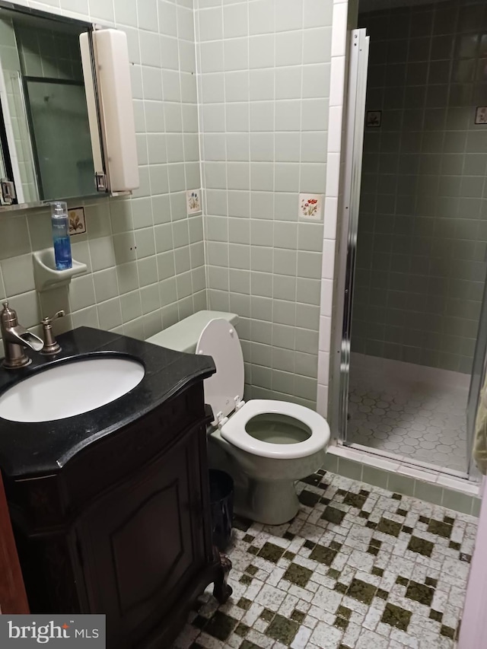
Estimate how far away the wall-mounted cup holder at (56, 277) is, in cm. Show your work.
Edges: (33, 269), (87, 269)
True size ≈ 16.5 cm
Size in pixels = 87 - 33 = 54 px
Focal length ≈ 490 px
Depth = focal length · true size / size in pixels = 490 · 16.5 / 54 = 149.7 cm
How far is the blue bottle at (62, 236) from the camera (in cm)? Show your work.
Edges: (58, 201), (64, 270)
True size ≈ 20.7 cm
Size in pixels = √((64 - 58)² + (270 - 201)²) = 69 px
Depth = focal length · true size / size in pixels = 490 · 20.7 / 69 = 147.0 cm
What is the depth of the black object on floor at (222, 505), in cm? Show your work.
Edges: (221, 470), (221, 551)
True size ≈ 29.9 cm
Size in pixels = 551 - 470 = 81 px
Depth = focal length · true size / size in pixels = 490 · 29.9 / 81 = 180.9 cm
